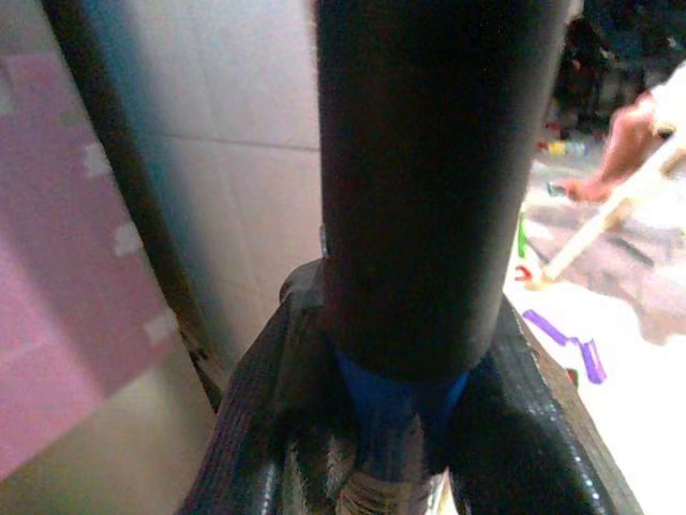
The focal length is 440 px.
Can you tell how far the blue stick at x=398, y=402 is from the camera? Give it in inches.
Roughly 2.4 in.

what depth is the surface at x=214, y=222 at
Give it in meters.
Roughly 0.572 m.

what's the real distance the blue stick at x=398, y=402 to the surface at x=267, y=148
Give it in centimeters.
Roughly 40.8 cm.

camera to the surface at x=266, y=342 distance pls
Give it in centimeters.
Roughly 6.7 cm.

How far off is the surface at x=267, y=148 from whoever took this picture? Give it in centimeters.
Roughly 44.1 cm.

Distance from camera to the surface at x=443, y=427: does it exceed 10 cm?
No.

